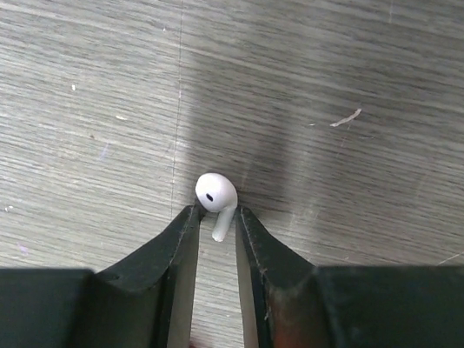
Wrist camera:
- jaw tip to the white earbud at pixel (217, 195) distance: 11 mm.
